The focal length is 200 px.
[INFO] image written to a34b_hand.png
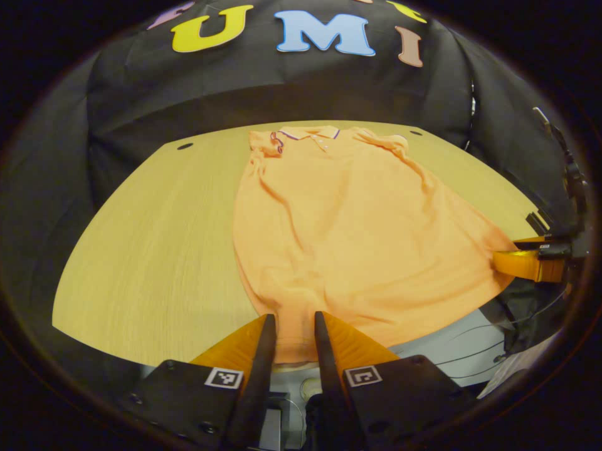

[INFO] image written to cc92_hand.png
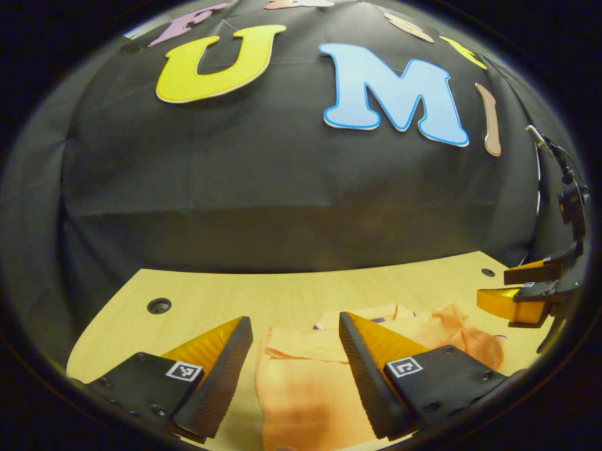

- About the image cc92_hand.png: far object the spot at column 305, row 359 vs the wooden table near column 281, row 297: The wooden table near column 281, row 297.
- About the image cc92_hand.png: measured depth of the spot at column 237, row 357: 90 millimetres.
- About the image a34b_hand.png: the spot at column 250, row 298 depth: 164 millimetres.
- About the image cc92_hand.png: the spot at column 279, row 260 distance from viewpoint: 457 millimetres.
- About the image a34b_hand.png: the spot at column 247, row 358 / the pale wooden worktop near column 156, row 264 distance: 188 millimetres.
